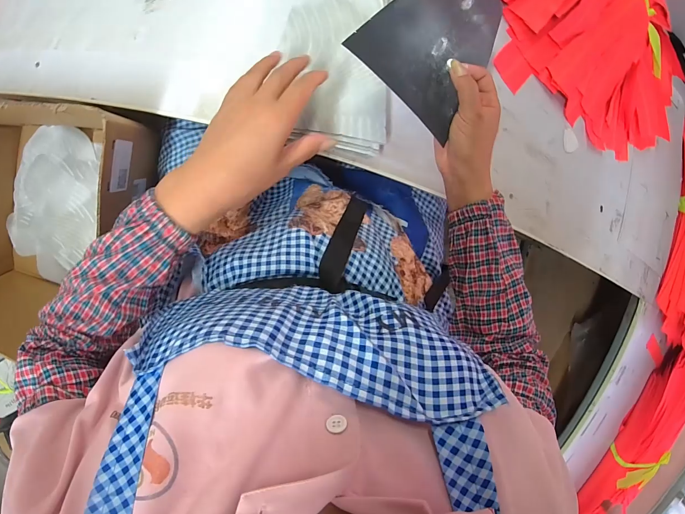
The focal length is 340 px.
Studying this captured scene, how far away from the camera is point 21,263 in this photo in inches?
19.70

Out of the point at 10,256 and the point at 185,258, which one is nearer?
the point at 185,258

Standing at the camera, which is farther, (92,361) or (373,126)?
(373,126)

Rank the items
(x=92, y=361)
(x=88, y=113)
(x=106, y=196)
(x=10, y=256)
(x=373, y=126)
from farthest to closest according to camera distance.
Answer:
(x=10, y=256), (x=373, y=126), (x=106, y=196), (x=88, y=113), (x=92, y=361)

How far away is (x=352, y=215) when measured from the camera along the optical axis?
1.294 feet

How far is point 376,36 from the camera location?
262 millimetres

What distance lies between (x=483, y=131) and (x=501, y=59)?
23.7cm

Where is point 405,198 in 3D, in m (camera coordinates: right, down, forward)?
(0.093, -0.084, 0.492)

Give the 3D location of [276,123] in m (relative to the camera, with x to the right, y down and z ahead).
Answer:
(-0.048, -0.103, 0.246)

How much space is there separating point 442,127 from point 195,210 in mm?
245

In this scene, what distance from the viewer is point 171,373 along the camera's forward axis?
0.166 meters

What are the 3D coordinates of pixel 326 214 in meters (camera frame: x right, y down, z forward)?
(-0.018, -0.048, 0.389)

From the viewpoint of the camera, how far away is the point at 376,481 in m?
0.143

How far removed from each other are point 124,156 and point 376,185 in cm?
34.5

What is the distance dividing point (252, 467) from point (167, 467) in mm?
42

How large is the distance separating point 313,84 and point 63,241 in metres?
0.578

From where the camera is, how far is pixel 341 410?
0.597 ft

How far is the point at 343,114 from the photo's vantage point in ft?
1.212

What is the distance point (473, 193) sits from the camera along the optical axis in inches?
12.93

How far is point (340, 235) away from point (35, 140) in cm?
62.3

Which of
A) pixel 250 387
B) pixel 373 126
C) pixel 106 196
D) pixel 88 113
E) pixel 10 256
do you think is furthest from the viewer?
pixel 10 256

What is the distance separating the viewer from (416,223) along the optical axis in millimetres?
480

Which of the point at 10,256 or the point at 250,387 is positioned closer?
the point at 250,387
